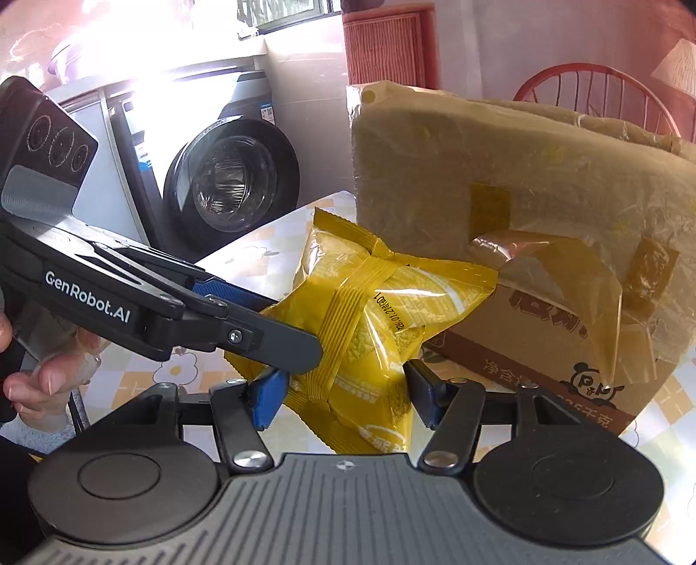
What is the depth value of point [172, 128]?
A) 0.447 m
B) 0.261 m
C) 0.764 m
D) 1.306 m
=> C) 0.764 m
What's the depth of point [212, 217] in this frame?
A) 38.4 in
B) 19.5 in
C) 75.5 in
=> A) 38.4 in
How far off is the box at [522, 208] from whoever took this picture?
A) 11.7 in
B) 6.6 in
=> B) 6.6 in
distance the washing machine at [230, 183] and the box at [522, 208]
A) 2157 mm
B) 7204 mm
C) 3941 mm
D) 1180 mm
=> D) 1180 mm
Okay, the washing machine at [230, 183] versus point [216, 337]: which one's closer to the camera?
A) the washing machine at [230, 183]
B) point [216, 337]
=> B) point [216, 337]
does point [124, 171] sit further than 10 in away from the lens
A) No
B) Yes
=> B) Yes
